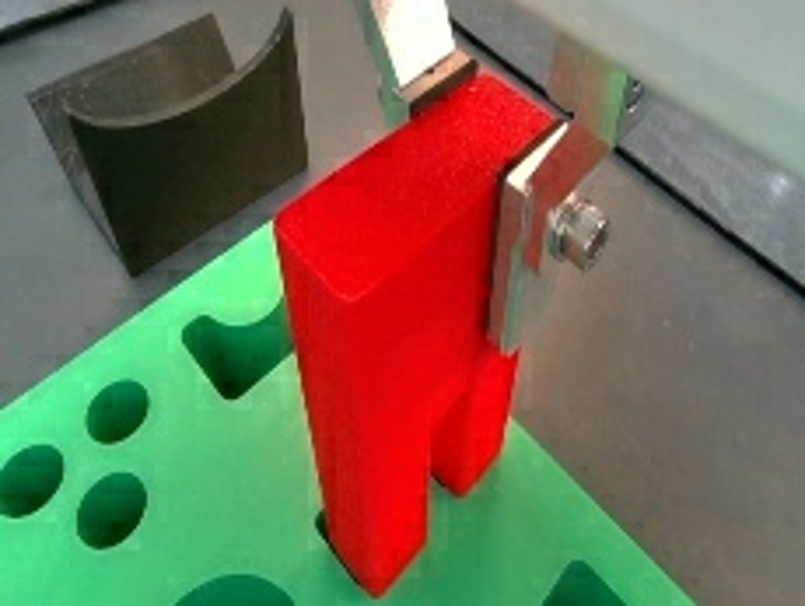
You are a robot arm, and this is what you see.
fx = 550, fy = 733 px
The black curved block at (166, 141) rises 6.8 centimetres from the table.
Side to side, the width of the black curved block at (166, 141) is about 13.9 centimetres.
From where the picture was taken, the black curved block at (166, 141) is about 27.8 centimetres away.
